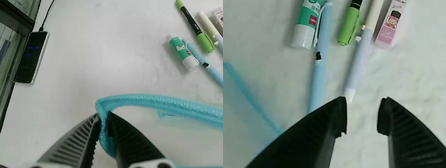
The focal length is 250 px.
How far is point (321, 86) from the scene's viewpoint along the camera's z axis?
29.0cm

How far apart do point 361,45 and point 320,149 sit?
0.203 metres

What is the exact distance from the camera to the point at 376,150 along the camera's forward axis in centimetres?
28.0

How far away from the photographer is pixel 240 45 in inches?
11.95

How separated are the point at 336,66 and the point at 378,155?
0.110 m

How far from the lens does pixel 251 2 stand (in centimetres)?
30.9

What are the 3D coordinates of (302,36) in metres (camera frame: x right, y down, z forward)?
(-0.036, -0.053, 0.280)

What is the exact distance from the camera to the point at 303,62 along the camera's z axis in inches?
11.60

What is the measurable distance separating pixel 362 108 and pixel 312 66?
0.076 meters

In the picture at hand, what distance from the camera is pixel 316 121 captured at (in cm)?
12.1

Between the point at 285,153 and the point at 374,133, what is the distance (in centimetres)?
19.6

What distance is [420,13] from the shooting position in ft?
0.962

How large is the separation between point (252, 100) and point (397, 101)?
16.4 cm

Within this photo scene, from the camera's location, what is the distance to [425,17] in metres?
0.292

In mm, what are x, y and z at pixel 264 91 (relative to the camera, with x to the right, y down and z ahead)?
(-80, 8, 295)

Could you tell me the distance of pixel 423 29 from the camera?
291 millimetres

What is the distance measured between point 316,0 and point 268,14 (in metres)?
0.063

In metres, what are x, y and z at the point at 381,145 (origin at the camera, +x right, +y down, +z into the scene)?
(0.052, 0.068, 0.280)
